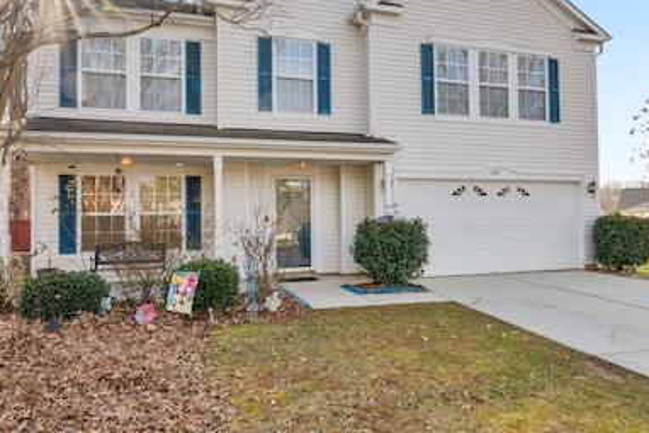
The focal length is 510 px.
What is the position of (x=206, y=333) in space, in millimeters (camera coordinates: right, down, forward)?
(-1612, 1606, 7075)

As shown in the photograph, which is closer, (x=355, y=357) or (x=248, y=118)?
(x=355, y=357)

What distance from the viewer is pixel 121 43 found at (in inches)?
422

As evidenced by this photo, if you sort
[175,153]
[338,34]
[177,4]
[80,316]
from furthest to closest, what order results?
[338,34] → [175,153] → [80,316] → [177,4]

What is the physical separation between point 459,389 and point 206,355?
293 cm

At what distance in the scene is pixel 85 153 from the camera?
936cm

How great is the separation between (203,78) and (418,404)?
8.91m

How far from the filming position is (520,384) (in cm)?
480

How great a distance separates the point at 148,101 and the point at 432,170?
6369 mm

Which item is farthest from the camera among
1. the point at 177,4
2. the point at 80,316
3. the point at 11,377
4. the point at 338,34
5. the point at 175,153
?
the point at 338,34

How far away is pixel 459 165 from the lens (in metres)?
11.8

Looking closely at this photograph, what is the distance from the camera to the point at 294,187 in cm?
1164

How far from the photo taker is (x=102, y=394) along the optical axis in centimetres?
467

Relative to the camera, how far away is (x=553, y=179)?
1247 centimetres

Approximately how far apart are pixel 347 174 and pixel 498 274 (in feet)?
14.1

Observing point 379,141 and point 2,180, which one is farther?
point 379,141

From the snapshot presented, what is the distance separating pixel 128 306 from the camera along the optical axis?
8440 millimetres

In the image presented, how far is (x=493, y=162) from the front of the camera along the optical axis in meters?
12.0

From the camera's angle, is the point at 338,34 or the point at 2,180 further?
the point at 338,34

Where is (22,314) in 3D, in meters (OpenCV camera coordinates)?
(-4.56, 1.49, 7.89)

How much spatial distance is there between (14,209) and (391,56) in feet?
71.6

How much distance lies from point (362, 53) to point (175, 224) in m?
5.71

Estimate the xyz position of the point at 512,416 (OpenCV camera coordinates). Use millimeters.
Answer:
(1522, 1618, 4093)
